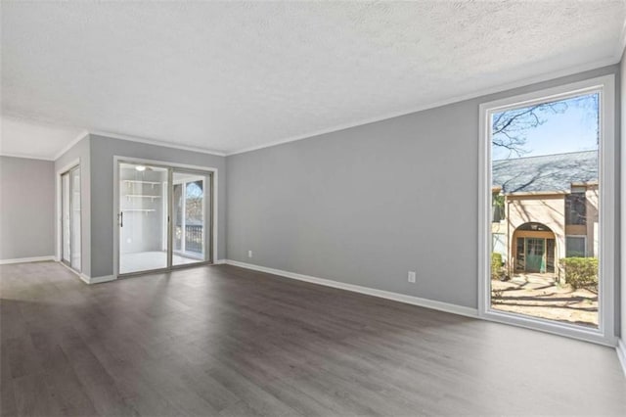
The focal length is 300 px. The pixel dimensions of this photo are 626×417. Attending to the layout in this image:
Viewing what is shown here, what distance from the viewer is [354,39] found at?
241 cm

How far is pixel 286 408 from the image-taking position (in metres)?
1.83

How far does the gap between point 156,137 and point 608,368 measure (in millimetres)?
6600

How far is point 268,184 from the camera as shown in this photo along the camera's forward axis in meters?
6.02

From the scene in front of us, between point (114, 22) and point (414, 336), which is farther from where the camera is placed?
point (414, 336)

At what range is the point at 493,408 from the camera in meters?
1.82

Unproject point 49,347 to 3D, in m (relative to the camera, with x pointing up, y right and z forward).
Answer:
(-1.23, -2.34, 2.65)

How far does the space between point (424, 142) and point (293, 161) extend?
246cm

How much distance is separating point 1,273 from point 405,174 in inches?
299

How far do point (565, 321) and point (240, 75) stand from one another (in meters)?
4.11

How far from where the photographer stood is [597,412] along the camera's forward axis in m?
1.80

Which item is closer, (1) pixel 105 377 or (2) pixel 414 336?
(1) pixel 105 377

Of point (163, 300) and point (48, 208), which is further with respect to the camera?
point (48, 208)

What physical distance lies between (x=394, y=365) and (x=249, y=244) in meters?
4.55

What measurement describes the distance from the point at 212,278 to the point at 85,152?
3.11m

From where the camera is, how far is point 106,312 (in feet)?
11.6

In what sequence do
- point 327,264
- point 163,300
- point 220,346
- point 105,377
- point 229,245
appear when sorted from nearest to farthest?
point 105,377
point 220,346
point 163,300
point 327,264
point 229,245

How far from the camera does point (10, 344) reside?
2705 millimetres

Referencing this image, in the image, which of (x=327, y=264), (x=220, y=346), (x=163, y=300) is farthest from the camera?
(x=327, y=264)

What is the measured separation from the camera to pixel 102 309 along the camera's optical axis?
3.65 metres

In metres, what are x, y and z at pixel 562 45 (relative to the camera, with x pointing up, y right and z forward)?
(1.36, 2.09, 2.50)

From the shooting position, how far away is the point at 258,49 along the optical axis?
2.55 metres

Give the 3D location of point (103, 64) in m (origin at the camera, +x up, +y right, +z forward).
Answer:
(1.33, -1.93, 2.76)
